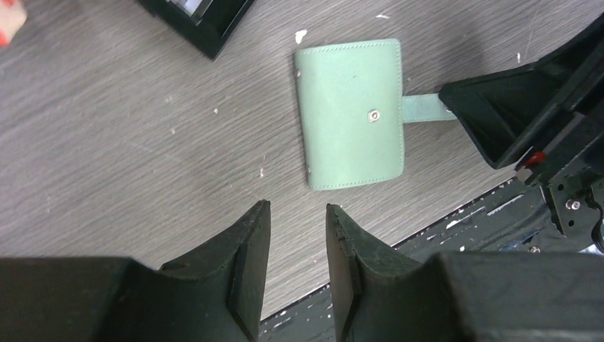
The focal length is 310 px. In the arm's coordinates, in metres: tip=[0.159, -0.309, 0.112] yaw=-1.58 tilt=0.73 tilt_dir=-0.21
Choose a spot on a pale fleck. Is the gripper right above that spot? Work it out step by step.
Pale fleck: at (300, 33)
Spot straight below the gripper: (277, 176)
Offset right in the image ≈ 0.018 m
Offset up in the image ≈ 0.107 m
Image right, in the arm's axes = (cos(yaw), sin(yaw)) = (cos(-1.58), sin(-1.58)) = (-0.009, -1.000)
Image up, in the arm's axes = (-sin(yaw), cos(yaw)) = (1.000, -0.009)
Move = offset right · image right + offset up · image up = 0.018 · (-0.009, -1.000) + 0.107 · (1.000, -0.009) = (0.107, -0.019) m
New position = tip + move = (0.159, -0.309) + (0.107, -0.019) = (0.266, -0.328) m
Distance to move = √(0.107² + (-0.019)²) = 0.109 m
Lined up (within 0.02 m)? 0.109 ≥ 0.02, so no
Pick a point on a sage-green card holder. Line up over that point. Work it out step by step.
Sage-green card holder: at (349, 74)
Spot straight below the gripper: (277, 176)
Offset right in the image ≈ 0.050 m
Offset up in the image ≈ 0.076 m
Image right, in the arm's axes = (cos(yaw), sin(yaw)) = (cos(-1.58), sin(-1.58)) = (-0.009, -1.000)
Image up, in the arm's axes = (-sin(yaw), cos(yaw)) = (1.000, -0.009)
Move = offset right · image right + offset up · image up = 0.050 · (-0.009, -1.000) + 0.076 · (1.000, -0.009) = (0.076, -0.051) m
New position = tip + move = (0.159, -0.309) + (0.076, -0.051) = (0.235, -0.360) m
Distance to move = √(0.076² + (-0.051)²) = 0.092 m
Lined up before the move (within 0.02 m)? 0.092 ≥ 0.02, so no
